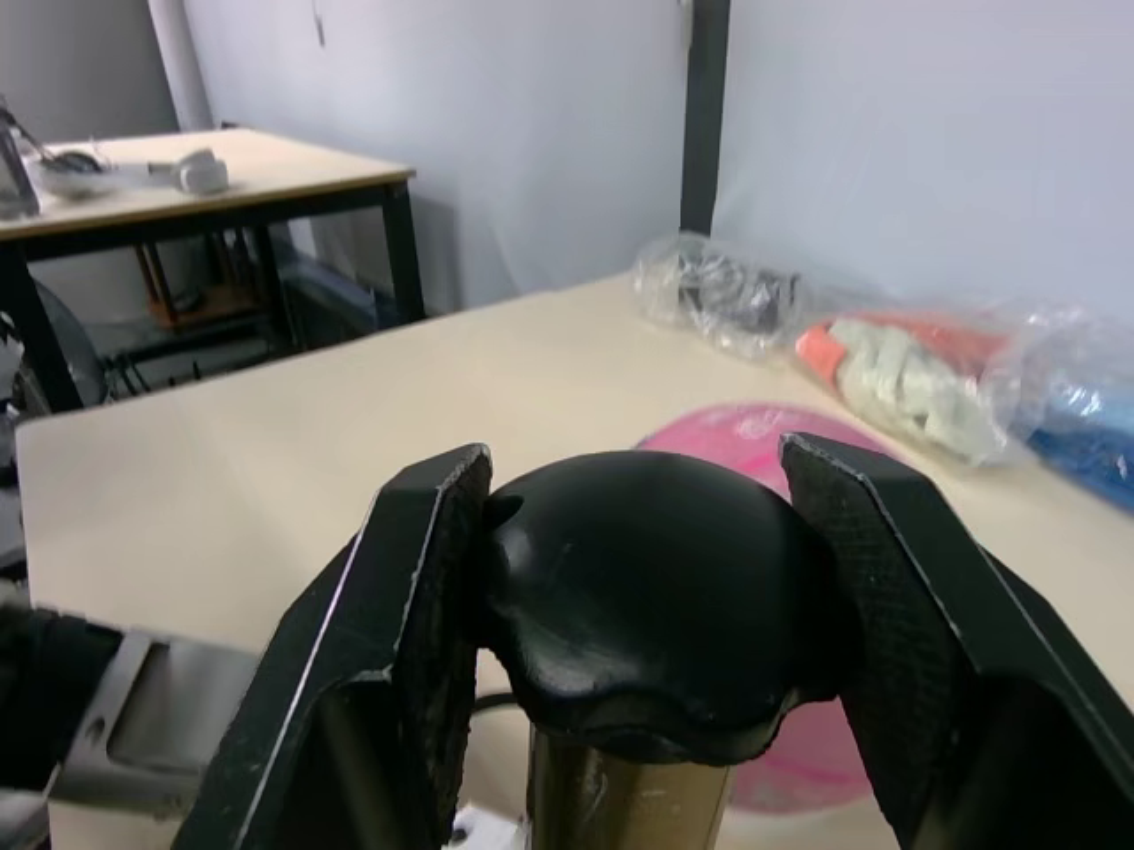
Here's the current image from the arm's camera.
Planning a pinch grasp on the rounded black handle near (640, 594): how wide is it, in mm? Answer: Looks like 42 millimeters.
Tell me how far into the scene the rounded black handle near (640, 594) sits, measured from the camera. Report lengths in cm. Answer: Maybe 7.1 centimeters.
